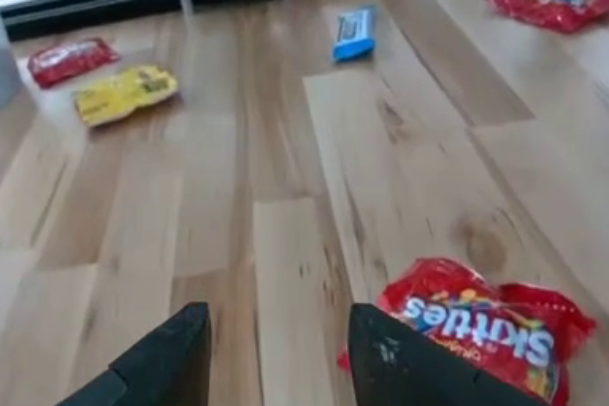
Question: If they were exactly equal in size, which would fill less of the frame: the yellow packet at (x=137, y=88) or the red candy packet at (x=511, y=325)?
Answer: the yellow packet

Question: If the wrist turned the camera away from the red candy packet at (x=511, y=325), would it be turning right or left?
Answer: left

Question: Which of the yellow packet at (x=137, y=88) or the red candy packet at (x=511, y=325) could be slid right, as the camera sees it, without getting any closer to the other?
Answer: the red candy packet

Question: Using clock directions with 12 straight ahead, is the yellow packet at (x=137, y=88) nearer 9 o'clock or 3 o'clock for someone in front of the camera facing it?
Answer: 3 o'clock

